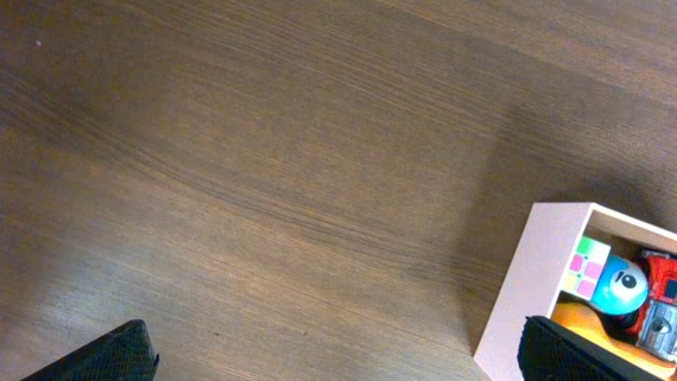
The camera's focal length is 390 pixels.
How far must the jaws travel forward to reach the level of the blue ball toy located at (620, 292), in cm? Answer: Roughly 22.3 centimeters.
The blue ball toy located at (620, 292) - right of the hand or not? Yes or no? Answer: Yes.
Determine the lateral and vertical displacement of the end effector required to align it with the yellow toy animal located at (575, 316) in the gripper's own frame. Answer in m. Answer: Move 0.228 meters right and 0.191 meters down.
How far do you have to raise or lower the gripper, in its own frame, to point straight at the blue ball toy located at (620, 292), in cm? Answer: Move the gripper 16.8 centimeters down.
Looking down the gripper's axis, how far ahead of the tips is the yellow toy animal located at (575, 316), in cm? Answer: Estimated 21.6 centimeters.
